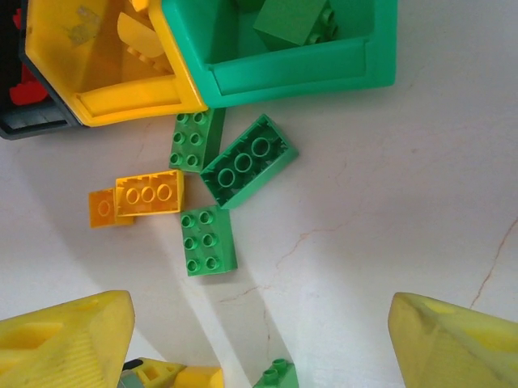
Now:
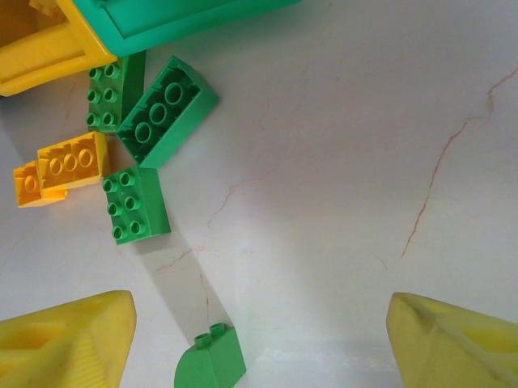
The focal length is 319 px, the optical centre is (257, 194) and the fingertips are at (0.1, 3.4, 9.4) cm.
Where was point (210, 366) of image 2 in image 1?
out of view
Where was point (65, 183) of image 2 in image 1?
[141, 212]
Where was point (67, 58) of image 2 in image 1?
[163, 103]
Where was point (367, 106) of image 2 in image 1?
[440, 178]
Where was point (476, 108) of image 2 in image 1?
out of view
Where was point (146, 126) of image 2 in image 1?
[229, 172]
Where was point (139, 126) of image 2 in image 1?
[223, 171]
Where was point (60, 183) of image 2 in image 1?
[135, 211]
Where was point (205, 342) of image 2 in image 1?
[272, 378]
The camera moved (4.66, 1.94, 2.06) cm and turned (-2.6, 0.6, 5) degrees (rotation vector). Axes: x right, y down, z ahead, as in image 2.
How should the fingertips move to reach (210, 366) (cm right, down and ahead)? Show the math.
Same point in image 1: out of view, so can't triangulate
Depth by eye ≈ 17.0 cm
Right of the camera = (x − centre x) × depth ÷ focal length = (210 − 257) × 17.0 ÷ 319 = -2.5 cm
Down from the camera = (y − centre y) × depth ÷ focal length = (366 − 194) × 17.0 ÷ 319 = 9.2 cm
Offset = (right, down, depth) − fingertips = (-2.5, 9.2, 17.0) − (0.1, 3.4, 9.4) = (-2.6, 5.8, 7.6) cm
Is that point where the fingertips would close? no
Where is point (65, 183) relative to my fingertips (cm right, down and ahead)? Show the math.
Same point in image 1: (141, 212)
Lens distortion: small
Corrected for the turn = (141, 212) rotated by (2.6, -0.6, -5) degrees = (139, 208)
Parallax in x = 139 − 65 = 74 px
Pixels from centre = 139 − 257 = -118 px
Depth = (focal length × move right − pixels from centre × move ahead) ÷ parallax = (319 × 4.66 − (-118) × 2.06) ÷ 74 = (1486.54 − (-243.08)) ÷ 74 = 1729.62 ÷ 74 = 23.4 cm
Right of the camera = (x − centre x) × depth ÷ focal length = (65 − 257) × 23.4 ÷ 319 = -14.1 cm
Down from the camera = (y − centre y) × depth ÷ focal length = (183 − 194) × 23.4 ÷ 319 = -0.8 cm
Offset = (right, down, depth) − fingertips = (-14.1, -0.8, 23.4) − (0.1, 3.4, 9.4) = (-14.2, -4.2, 14.0) cm
Is that point where the fingertips would close? no
